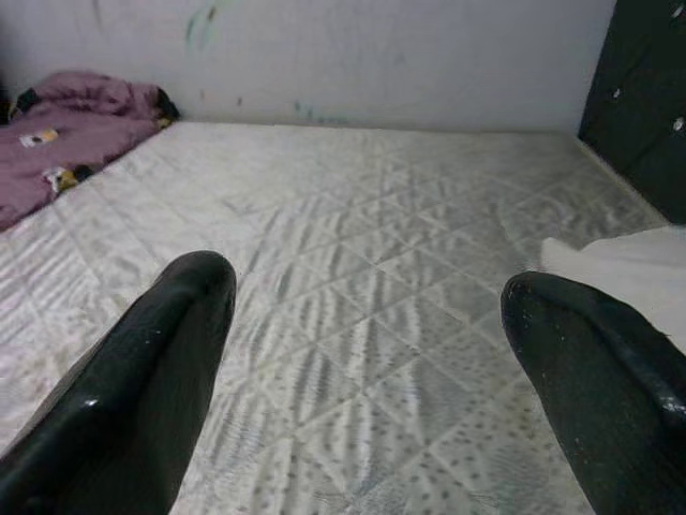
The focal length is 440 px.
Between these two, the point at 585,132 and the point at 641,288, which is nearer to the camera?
the point at 641,288

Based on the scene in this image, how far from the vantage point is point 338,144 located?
123.0 centimetres

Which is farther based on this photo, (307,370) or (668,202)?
(668,202)

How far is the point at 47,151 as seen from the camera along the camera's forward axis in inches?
43.83

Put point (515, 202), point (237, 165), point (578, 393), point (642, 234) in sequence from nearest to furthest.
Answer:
point (578, 393), point (642, 234), point (515, 202), point (237, 165)

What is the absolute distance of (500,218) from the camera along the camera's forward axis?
2.900 ft

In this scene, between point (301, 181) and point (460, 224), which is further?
point (301, 181)

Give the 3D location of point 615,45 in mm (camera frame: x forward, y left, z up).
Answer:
(1089, -684, 532)

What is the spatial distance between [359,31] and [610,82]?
2.235ft

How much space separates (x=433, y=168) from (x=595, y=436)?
1062 mm

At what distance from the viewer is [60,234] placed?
0.83m

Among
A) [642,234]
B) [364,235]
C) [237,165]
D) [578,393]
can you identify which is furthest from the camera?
[237,165]

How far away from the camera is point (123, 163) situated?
1121mm

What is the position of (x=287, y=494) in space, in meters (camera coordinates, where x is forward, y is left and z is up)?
(0.423, 0.056, -0.233)

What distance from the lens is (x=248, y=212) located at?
89.8 cm

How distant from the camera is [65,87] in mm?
1342

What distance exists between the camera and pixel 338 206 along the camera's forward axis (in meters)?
0.92

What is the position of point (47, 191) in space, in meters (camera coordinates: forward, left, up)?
(0.952, 0.656, 0.143)

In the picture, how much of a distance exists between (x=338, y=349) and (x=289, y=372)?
0.07 meters

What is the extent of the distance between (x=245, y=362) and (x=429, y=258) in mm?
368

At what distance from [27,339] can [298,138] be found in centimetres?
86.9

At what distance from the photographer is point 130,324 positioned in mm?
69
